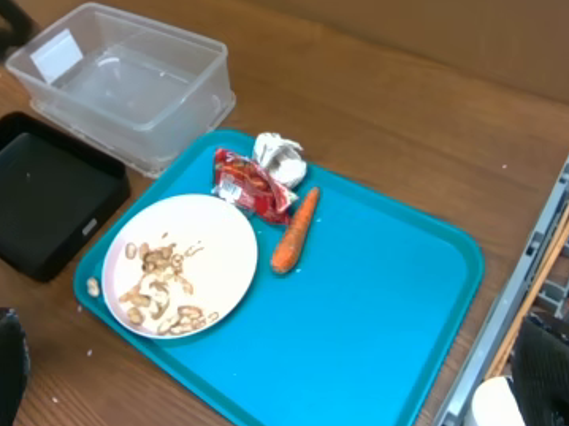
Imagine someone sliding the small orange carrot over to the plate at column 194, row 224. Right or left, in the image? -> left
I need to know whether the plate at column 194, row 224 is too wide for fingers that open to 30 cm. Is it? Write 1 for yes and 0 for no. -> 0
